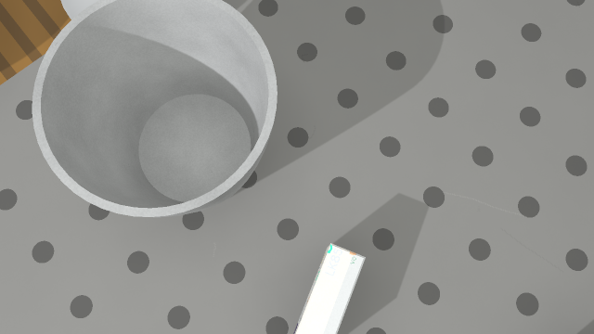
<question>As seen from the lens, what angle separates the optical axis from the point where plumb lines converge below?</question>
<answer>About 12 degrees.</answer>
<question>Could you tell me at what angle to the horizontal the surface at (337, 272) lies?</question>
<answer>About 0 degrees.</answer>
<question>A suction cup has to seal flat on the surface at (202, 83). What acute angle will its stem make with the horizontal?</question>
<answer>About 11 degrees.</answer>
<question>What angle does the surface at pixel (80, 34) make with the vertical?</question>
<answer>About 6 degrees.</answer>
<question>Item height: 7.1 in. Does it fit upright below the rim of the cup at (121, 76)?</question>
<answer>Nope.</answer>
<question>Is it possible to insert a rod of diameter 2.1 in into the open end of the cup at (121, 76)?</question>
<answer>Yep.</answer>
